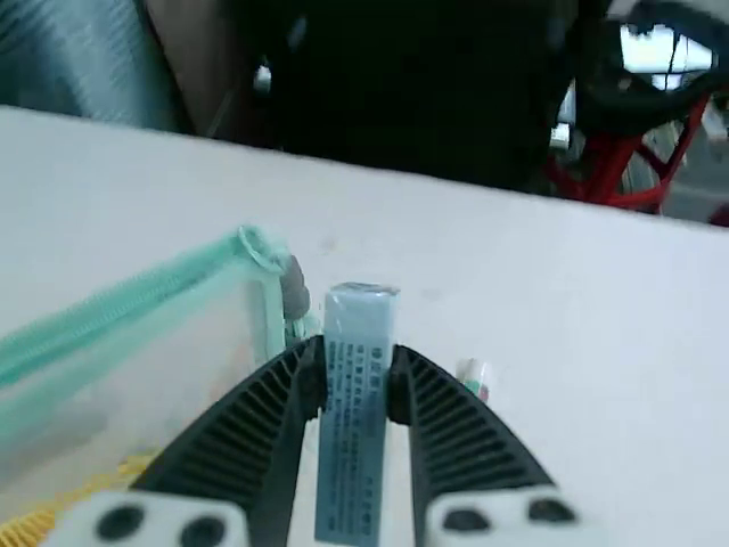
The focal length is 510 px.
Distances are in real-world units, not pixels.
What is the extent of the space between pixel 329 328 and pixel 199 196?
1.199 ft

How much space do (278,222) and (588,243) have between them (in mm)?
279

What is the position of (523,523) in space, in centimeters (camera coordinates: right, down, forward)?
(2.1, 3.5, 7.3)

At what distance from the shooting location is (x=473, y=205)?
479 millimetres

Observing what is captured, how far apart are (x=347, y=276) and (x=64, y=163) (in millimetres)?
281

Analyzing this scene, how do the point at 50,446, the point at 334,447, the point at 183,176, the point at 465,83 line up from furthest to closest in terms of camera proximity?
1. the point at 465,83
2. the point at 183,176
3. the point at 50,446
4. the point at 334,447

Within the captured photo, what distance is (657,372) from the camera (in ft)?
1.297

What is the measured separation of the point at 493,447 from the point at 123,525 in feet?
0.199

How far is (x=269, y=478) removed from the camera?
0.088 meters

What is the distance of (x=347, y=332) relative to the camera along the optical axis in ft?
0.440

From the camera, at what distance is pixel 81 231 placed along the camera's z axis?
1.404 ft

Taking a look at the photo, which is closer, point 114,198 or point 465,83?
point 114,198

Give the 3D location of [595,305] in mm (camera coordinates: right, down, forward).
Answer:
(183, 27, 427)

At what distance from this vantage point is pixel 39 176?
17.93 inches

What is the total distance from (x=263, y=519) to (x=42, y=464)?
1.037ft

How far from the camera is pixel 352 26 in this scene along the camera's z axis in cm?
59.8

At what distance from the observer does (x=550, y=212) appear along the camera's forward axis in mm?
482

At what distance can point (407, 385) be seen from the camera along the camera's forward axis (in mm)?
122

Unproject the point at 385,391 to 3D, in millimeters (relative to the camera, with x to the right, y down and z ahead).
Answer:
(3, 31, 133)

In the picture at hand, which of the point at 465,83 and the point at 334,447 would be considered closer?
the point at 334,447

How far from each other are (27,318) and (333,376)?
345mm

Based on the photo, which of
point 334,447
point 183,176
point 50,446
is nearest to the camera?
point 334,447

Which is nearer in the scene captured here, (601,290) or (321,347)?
(321,347)
